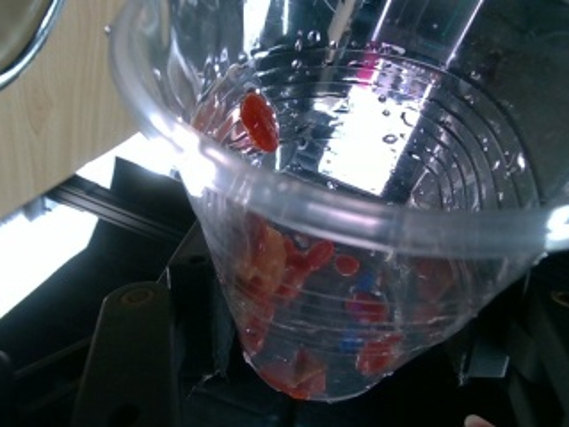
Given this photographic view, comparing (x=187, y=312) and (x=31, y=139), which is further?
(x=31, y=139)

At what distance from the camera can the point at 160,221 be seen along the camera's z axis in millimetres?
1447

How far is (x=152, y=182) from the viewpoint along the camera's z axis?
4.963 feet

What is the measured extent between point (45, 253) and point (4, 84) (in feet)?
5.31

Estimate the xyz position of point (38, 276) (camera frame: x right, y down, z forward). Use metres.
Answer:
(-0.927, 0.238, 1.457)

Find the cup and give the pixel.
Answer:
(376,221)

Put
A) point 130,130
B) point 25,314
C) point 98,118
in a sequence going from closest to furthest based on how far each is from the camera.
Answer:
1. point 98,118
2. point 130,130
3. point 25,314

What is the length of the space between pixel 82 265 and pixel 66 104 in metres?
1.29

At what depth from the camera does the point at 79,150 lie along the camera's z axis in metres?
0.38

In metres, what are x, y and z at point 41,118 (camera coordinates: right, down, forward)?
(-0.194, -0.076, 0.310)

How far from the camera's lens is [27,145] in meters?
0.31

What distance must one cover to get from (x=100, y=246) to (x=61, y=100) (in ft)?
4.27

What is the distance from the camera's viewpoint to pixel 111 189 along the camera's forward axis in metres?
1.47

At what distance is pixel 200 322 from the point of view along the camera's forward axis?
0.07 metres

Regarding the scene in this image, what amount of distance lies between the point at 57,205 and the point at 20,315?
0.40 meters

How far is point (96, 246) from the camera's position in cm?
149.4

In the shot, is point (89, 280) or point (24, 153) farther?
point (89, 280)

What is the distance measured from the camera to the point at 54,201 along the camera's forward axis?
1.41m
